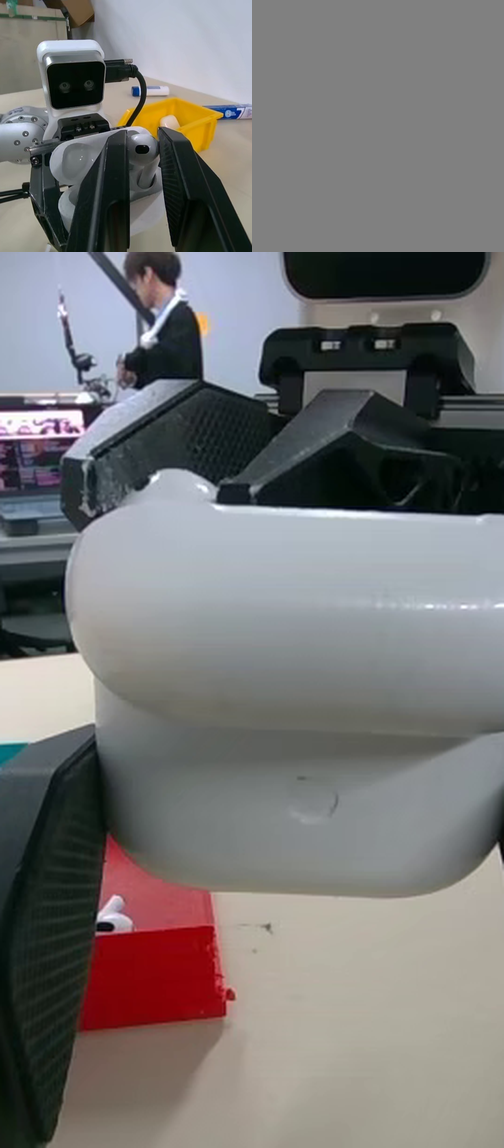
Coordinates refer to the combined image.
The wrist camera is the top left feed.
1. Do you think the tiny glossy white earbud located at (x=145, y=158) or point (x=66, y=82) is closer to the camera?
The tiny glossy white earbud located at (x=145, y=158) is closer to the camera.
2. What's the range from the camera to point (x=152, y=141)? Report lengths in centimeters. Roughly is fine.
Depth: 9 centimeters.
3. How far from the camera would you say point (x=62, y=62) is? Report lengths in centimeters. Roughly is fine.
Somewhere near 14 centimeters.
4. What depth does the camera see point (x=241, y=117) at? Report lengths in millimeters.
About 582 millimeters from the camera.
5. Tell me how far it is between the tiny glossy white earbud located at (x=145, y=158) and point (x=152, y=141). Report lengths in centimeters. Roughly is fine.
Somewhere around 1 centimeter.
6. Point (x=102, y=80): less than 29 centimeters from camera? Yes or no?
Yes.
